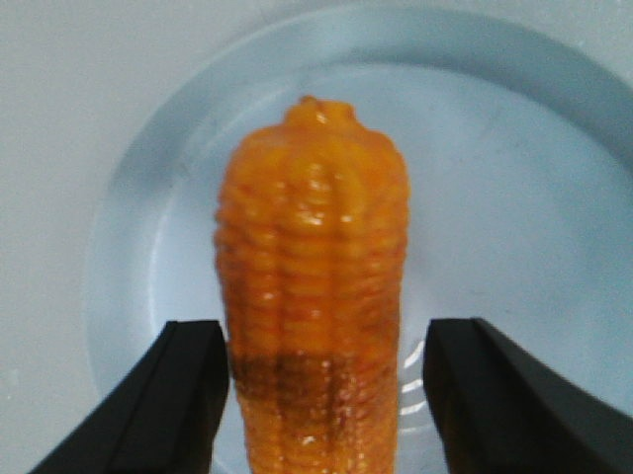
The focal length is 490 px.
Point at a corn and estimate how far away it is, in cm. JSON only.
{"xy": [313, 214], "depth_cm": 10.2}
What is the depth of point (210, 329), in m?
0.106
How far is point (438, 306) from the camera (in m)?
0.150
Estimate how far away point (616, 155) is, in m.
0.133
